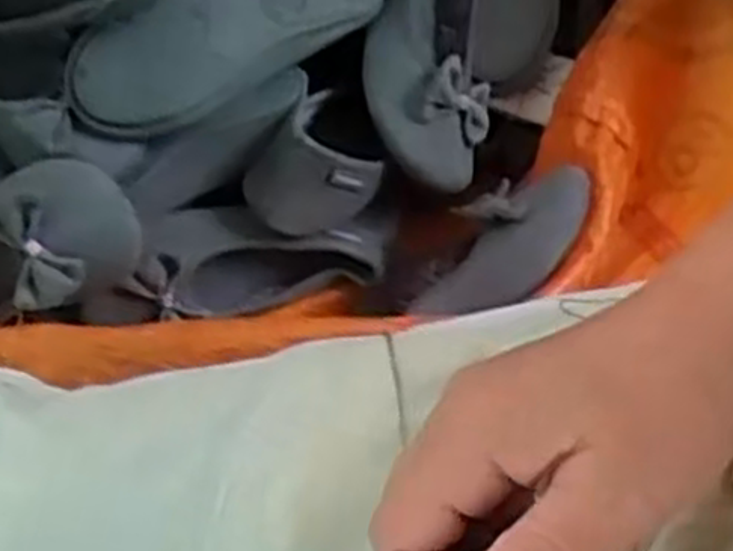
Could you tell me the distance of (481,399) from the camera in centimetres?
30.1

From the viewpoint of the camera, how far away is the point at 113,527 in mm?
395

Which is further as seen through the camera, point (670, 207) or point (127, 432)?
point (670, 207)

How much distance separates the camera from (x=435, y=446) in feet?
0.984

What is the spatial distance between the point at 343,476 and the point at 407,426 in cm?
3.0

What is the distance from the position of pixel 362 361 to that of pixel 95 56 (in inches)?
17.05

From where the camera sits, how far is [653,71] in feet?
2.672

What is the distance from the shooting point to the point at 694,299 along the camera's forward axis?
296mm

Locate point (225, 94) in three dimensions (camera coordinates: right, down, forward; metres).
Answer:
(-0.103, -0.133, 0.810)

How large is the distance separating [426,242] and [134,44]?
0.261m

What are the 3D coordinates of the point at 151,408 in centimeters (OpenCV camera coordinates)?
(-8.4, 5.2, 42.8)

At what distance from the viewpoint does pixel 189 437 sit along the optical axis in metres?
0.412

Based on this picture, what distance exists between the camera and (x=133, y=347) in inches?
28.34

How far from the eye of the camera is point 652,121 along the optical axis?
0.822 meters

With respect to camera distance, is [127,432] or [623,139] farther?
[623,139]

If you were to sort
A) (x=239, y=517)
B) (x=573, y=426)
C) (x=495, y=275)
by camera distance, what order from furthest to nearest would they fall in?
(x=495, y=275) > (x=239, y=517) > (x=573, y=426)

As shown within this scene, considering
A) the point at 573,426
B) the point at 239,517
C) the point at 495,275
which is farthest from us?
the point at 495,275

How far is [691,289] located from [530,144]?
2.055ft

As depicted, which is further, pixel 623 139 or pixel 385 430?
pixel 623 139

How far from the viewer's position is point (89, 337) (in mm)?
722

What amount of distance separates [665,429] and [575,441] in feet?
0.076

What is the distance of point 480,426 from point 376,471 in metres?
0.106

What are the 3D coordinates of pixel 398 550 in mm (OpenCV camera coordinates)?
(9, 76, 302)
